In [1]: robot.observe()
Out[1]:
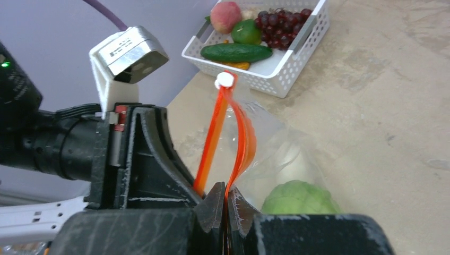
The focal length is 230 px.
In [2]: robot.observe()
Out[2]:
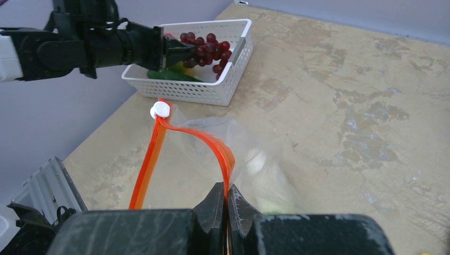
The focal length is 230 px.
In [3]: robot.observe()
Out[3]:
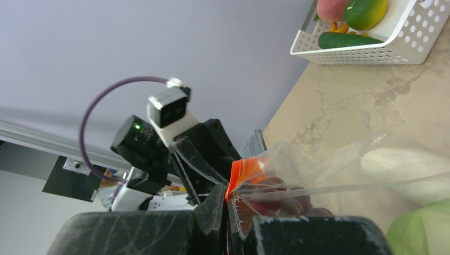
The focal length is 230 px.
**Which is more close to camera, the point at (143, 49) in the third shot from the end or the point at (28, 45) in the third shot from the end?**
point at (143, 49) in the third shot from the end

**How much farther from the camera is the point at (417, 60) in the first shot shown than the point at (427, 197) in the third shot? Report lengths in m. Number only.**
0.102

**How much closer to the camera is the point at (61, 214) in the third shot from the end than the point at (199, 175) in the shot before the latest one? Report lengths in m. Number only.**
0.102

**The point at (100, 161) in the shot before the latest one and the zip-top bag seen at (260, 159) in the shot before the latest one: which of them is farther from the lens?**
point at (100, 161) in the shot before the latest one

